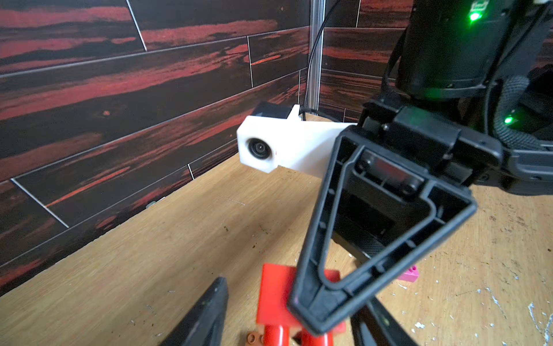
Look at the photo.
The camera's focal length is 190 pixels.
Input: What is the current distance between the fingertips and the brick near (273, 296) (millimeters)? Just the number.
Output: 13
